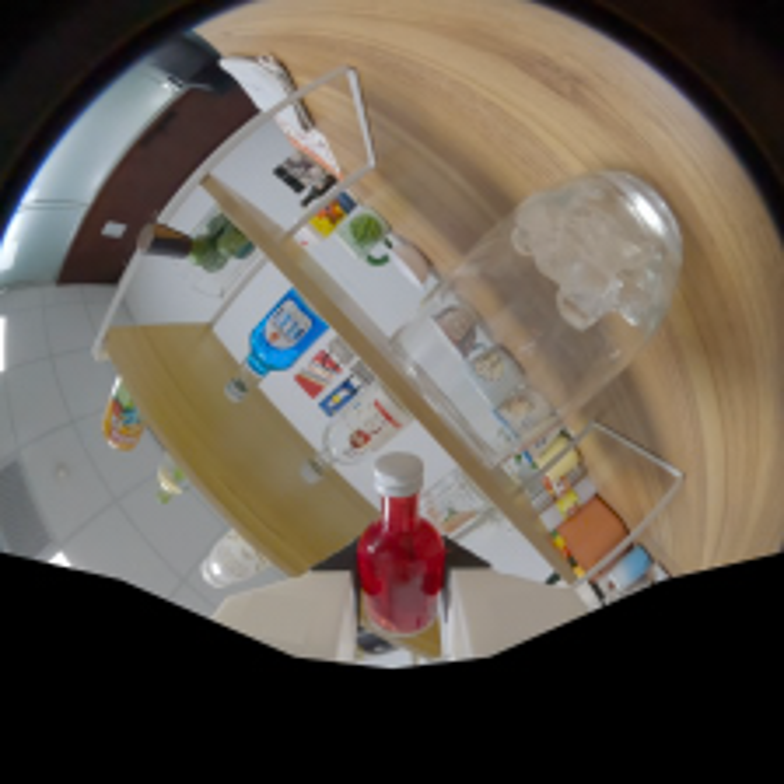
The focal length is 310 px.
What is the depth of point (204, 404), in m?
0.265
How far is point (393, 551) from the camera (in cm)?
9.6
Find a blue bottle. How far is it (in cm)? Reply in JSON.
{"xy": [292, 323], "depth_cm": 18.5}
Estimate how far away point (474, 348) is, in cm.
8.0
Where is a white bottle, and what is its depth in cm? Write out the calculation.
Location: (372, 421)
Edges: (333, 424), (365, 456)
Apparent size = sqrt((365 - 333)**2 + (456 - 424)**2) = 45 px
True size ~ 3.1 cm
Distance from the camera = focal length * true size / apparent size = 310 * 3.1 / 45 = 21.4 cm
